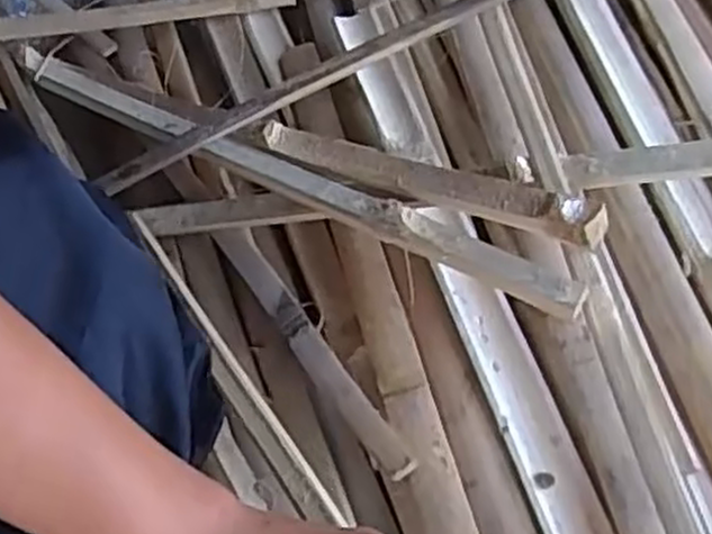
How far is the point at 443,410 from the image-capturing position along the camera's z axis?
0.515 m

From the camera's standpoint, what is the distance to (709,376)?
1.639 feet

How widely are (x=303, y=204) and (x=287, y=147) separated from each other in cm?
4.6

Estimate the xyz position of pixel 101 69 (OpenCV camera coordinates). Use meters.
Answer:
(-0.221, -0.171, 0.697)

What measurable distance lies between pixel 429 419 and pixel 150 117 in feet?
0.976

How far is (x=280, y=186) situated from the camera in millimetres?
553

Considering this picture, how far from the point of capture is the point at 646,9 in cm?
63.8

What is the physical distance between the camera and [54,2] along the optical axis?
72.6 cm

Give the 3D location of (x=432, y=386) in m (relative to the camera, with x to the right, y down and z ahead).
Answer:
(0.042, 0.067, 0.526)

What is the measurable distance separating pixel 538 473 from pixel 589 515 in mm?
31

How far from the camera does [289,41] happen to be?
0.692 meters

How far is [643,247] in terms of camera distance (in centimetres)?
54.0

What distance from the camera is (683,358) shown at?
19.88 inches

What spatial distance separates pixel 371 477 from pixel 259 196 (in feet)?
0.621

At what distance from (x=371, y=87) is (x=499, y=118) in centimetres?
9.1

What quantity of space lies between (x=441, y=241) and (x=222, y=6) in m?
0.316

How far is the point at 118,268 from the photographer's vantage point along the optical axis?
1.450ft

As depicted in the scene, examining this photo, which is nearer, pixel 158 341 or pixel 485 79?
pixel 158 341

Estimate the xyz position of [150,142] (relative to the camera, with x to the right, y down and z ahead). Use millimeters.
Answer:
(-153, -93, 607)
